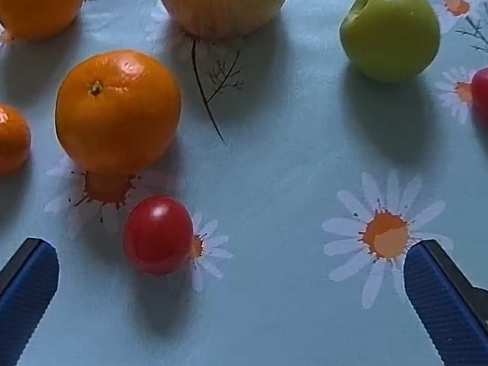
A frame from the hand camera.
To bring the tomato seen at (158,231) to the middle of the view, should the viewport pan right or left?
left

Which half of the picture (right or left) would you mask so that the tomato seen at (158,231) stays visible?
right

